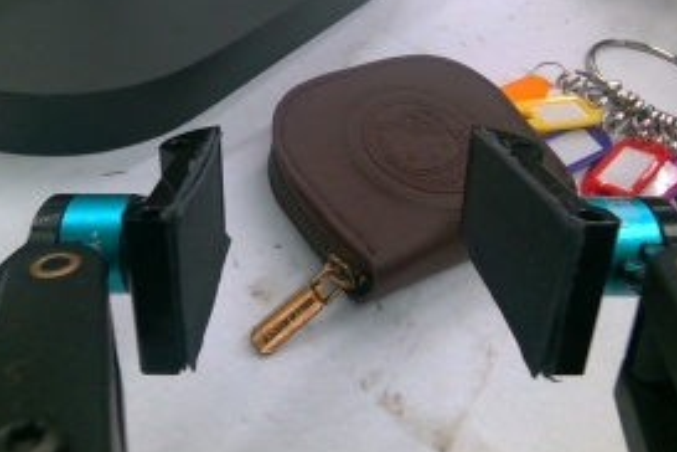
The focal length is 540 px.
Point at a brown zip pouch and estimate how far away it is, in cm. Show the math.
Position in the image: (375, 120)
Edge pixels: (324, 75), (421, 280)
Size in the image = √((421 - 324)² + (280 - 75)²) = 227 px
Physical size ≈ 8.6 cm
Distance from the camera = focal length × physical size / size in the image = 540 × 8.6 / 227 = 20.5 cm
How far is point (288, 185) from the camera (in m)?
0.184
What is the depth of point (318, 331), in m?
0.171
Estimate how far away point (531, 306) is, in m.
0.084
